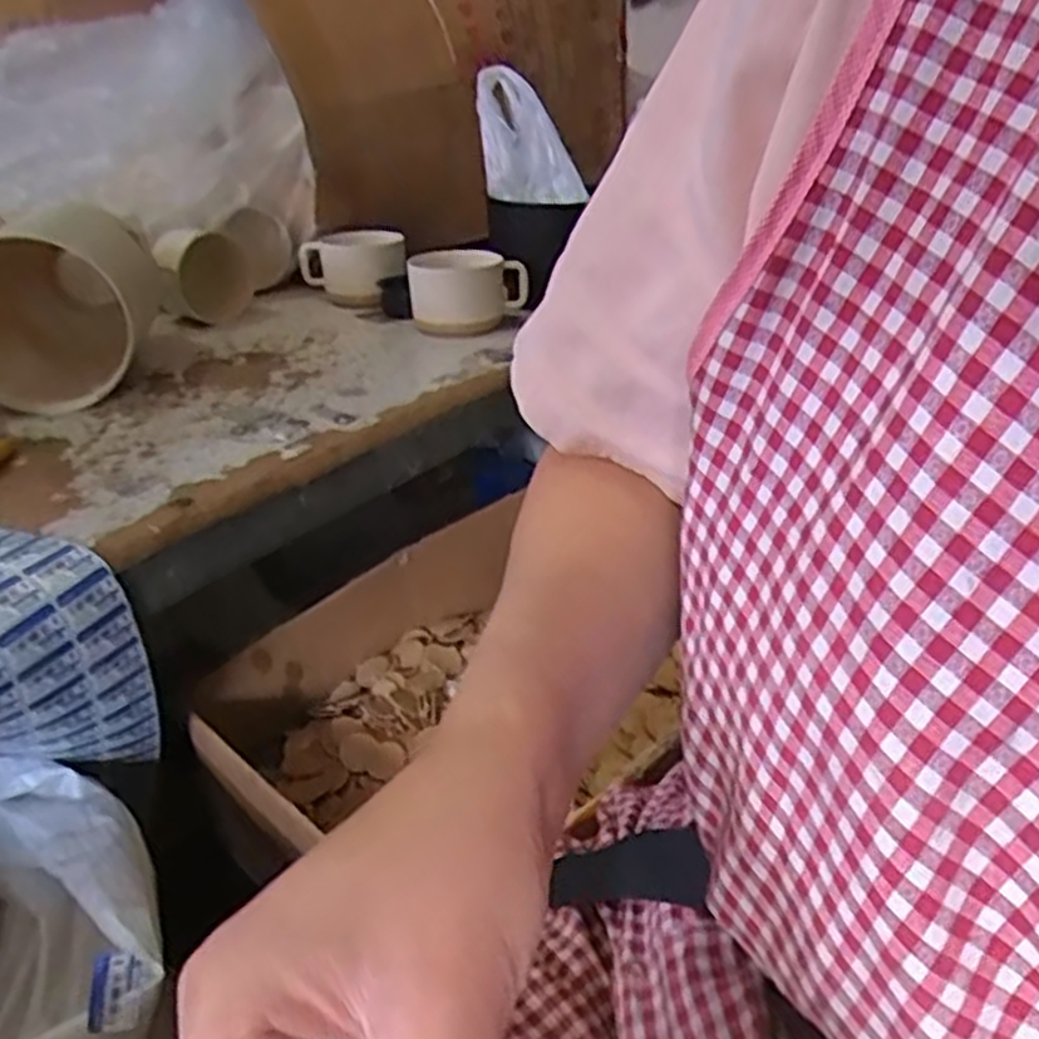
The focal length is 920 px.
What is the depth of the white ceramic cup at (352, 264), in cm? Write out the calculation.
Edge pixels: (299, 269), (406, 269)
Real size: about 11.4 cm
Size in pixels = 406 - 299 = 107 px
Depth = focal length * real size / size in pixels = 920 * 11.4 / 107 = 98.0 cm
